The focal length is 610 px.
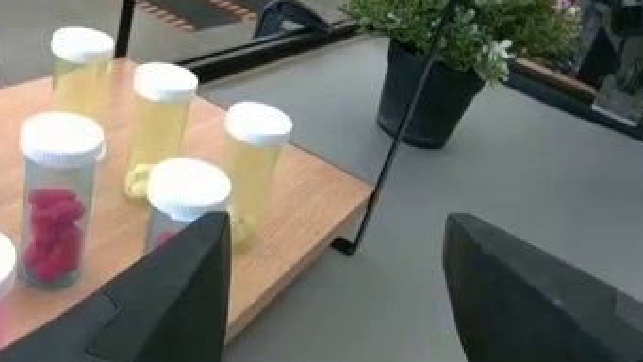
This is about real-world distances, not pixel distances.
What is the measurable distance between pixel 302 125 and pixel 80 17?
2.066 m

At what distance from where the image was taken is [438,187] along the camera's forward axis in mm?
394

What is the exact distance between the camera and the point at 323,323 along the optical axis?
28.6 centimetres

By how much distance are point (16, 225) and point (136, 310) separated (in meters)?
0.179

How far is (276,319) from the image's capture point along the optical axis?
28.0 centimetres

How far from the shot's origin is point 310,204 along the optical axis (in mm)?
280

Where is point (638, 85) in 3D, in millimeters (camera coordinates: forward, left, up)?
(670, -340, 103)

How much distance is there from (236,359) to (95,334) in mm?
204

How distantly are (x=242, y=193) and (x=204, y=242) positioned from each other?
176 mm

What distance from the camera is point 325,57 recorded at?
51.0 centimetres

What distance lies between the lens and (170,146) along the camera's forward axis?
0.279 m

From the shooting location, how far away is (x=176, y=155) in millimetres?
283

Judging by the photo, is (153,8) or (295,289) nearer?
(295,289)

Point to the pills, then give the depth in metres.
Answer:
(53, 229), 0.213 metres

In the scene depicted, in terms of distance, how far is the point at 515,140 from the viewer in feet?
1.530

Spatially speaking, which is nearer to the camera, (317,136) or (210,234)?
(210,234)

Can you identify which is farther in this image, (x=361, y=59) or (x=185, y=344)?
(x=361, y=59)

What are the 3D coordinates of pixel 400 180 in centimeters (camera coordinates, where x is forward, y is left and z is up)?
(39.0, -4.9, 0.1)
